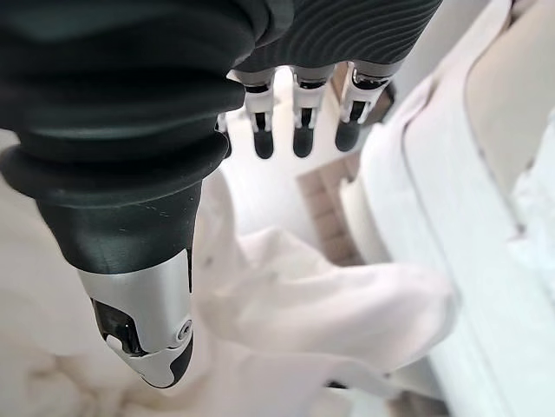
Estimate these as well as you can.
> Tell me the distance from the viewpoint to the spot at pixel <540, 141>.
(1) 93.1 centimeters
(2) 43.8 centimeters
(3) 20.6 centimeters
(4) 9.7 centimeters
2
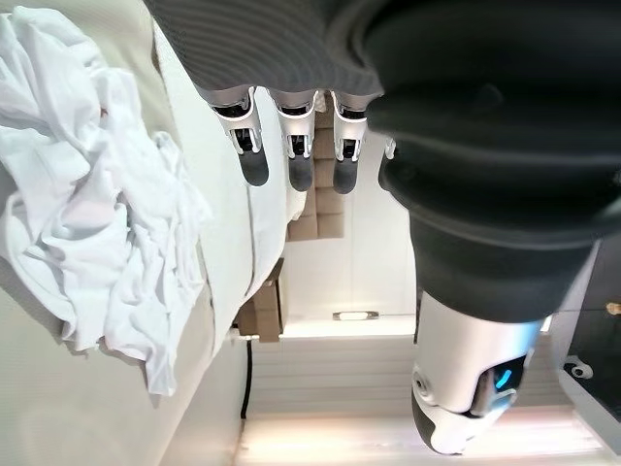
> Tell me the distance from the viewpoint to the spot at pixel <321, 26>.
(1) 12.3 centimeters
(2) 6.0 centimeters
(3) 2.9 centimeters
2
